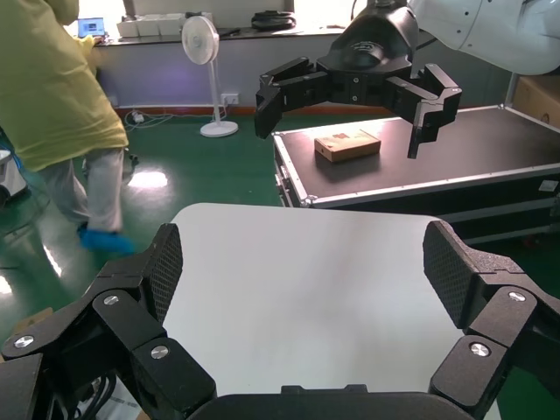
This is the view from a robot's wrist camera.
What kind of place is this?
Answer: An indoor lab or workshop
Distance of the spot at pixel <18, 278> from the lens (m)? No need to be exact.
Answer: 1.8
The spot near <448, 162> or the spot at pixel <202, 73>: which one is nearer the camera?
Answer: spot near <448, 162>
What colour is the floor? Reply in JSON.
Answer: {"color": "green"}
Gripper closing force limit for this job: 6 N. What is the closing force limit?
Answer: 6 N
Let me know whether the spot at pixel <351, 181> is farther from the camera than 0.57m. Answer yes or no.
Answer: yes
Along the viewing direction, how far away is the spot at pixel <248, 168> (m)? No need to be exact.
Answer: 2.8
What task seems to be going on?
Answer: Possibly robot arm setup or testing
